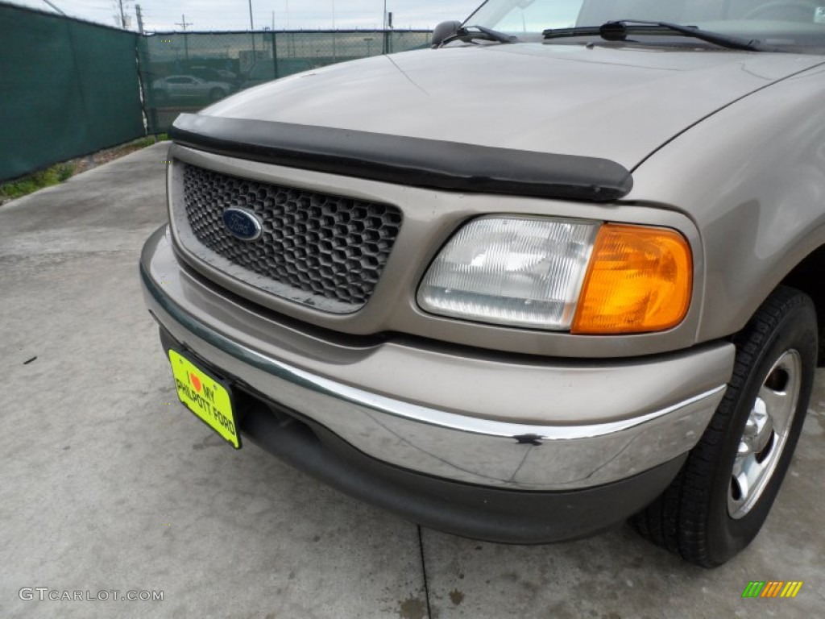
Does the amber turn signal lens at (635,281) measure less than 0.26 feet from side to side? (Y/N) N
